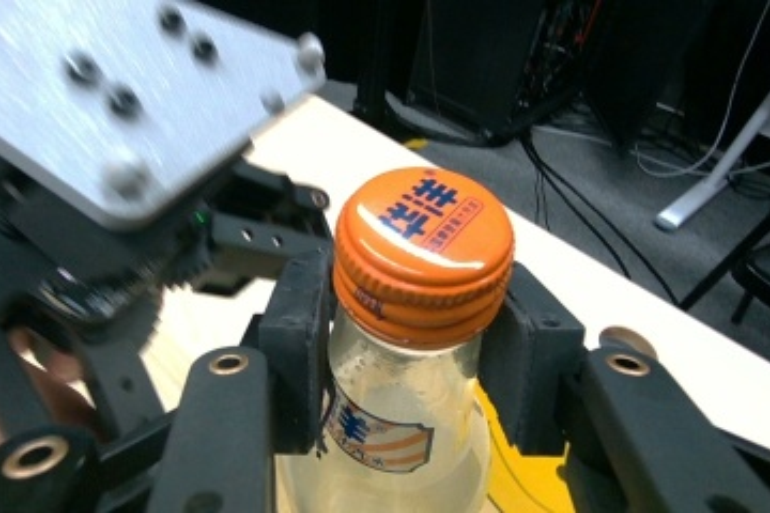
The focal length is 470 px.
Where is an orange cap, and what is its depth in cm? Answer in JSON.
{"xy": [424, 240], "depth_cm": 6.8}
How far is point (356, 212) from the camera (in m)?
0.072
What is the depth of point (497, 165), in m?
1.703
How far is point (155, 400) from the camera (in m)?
0.110
